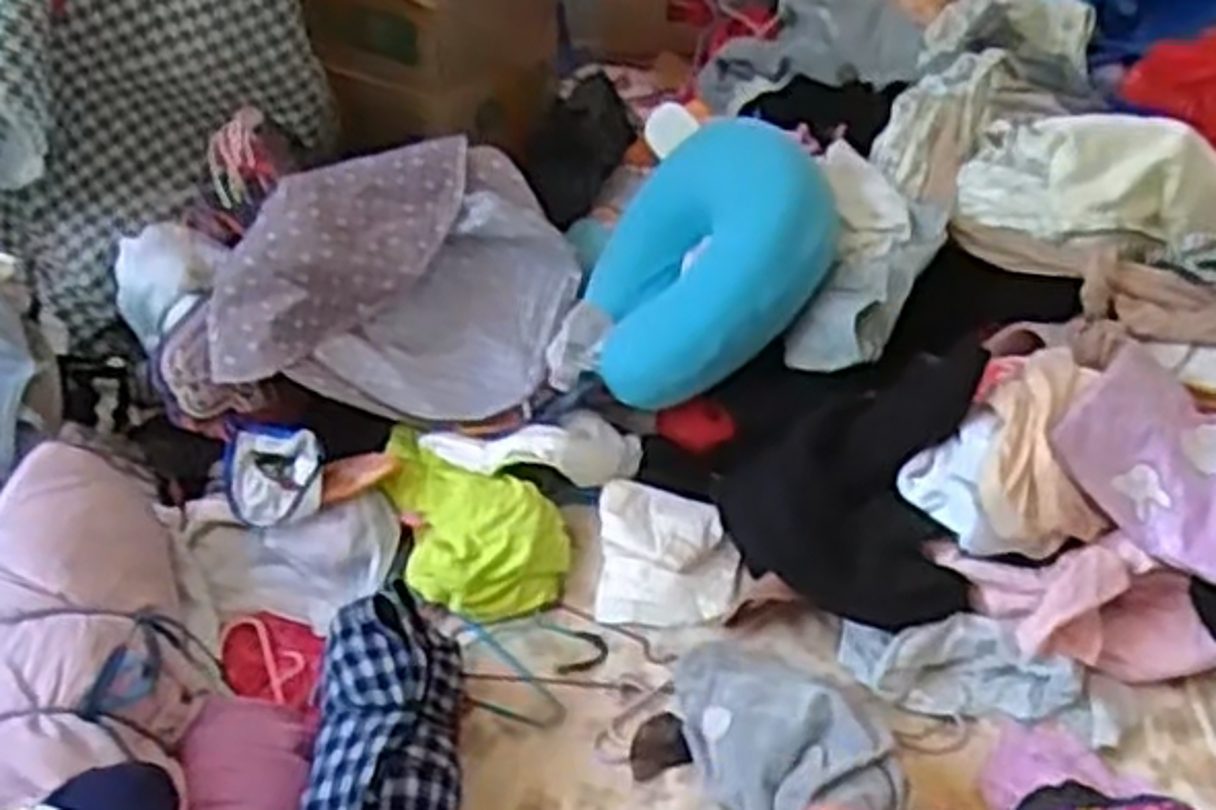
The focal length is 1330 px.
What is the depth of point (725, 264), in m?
1.249
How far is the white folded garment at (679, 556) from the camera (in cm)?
121.4
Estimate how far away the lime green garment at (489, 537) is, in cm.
123.3
